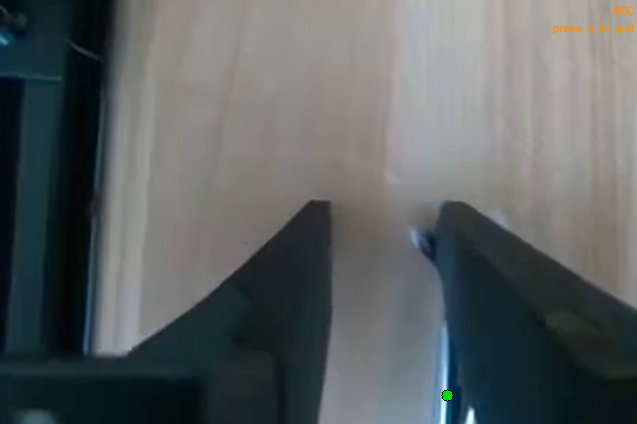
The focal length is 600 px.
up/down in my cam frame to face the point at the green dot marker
down
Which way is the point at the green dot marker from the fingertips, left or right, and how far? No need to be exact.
right: 9 mm
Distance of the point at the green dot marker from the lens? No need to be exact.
about 109 mm
